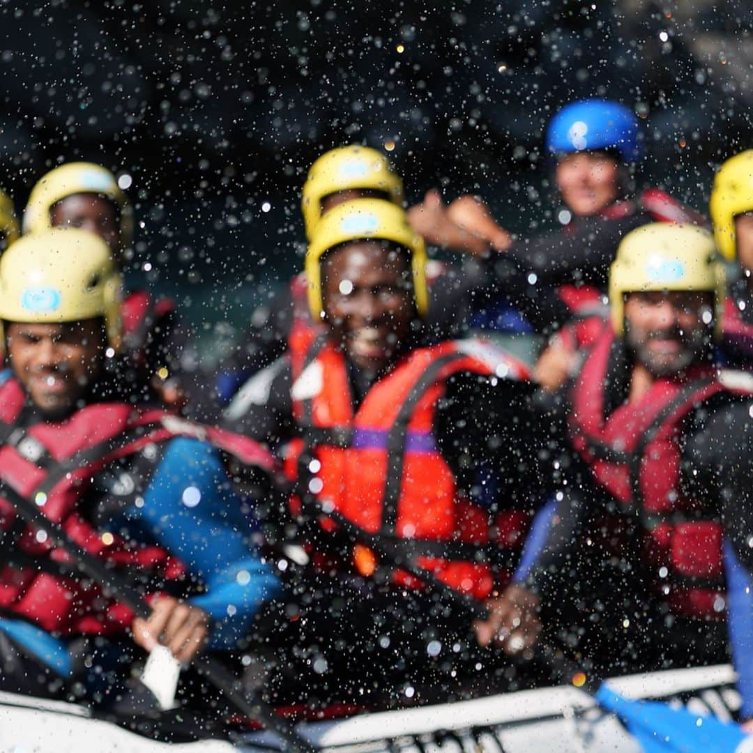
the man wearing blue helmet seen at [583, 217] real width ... 0.52 meters.
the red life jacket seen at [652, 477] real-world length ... 0.64 meters.
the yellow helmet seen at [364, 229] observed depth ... 4.28 meters.
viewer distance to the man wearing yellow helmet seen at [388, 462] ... 4.28 meters.
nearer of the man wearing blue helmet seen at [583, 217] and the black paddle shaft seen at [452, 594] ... The black paddle shaft.
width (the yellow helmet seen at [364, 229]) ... 0.23 meters.
